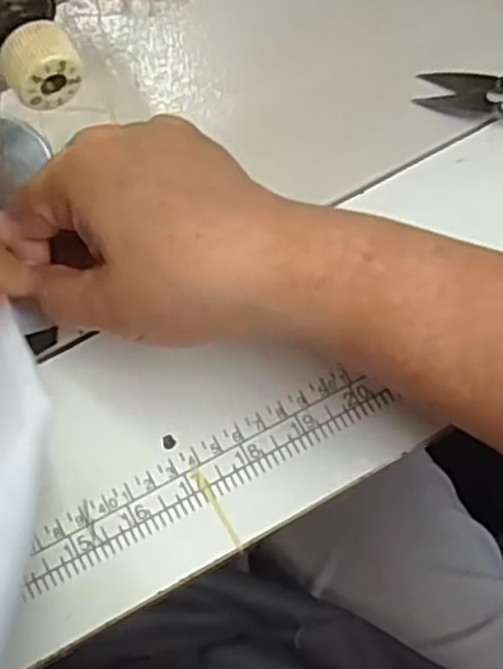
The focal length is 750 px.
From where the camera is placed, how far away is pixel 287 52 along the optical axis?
362 mm

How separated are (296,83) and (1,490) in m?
0.23

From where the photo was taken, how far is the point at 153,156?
10.42 inches

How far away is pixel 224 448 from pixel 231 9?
0.675 ft

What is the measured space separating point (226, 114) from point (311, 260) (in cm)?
13.9

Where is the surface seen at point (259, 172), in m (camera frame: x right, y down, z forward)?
(0.003, -0.070, 0.341)

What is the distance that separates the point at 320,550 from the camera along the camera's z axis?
473mm

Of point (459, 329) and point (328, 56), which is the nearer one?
point (459, 329)

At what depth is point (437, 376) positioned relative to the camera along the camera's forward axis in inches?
9.35

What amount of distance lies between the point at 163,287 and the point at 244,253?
0.03 metres

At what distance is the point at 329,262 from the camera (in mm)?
237

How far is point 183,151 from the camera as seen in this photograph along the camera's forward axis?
0.914 ft

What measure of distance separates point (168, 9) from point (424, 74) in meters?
0.12

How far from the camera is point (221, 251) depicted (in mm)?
241

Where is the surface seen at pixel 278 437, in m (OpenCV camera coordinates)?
(0.011, 0.042, 0.298)

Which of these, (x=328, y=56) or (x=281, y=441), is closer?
(x=281, y=441)

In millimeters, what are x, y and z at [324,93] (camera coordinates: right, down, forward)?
(33, -107, 354)

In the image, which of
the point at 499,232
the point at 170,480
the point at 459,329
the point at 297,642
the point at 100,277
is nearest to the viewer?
the point at 459,329

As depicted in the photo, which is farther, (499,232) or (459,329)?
(499,232)

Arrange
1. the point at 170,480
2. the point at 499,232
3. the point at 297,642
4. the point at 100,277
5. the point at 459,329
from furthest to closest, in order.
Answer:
the point at 297,642, the point at 499,232, the point at 170,480, the point at 100,277, the point at 459,329

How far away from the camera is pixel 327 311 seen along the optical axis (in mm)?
239

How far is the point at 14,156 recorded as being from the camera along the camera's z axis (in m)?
0.34

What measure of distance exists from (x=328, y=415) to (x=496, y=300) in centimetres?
9.0
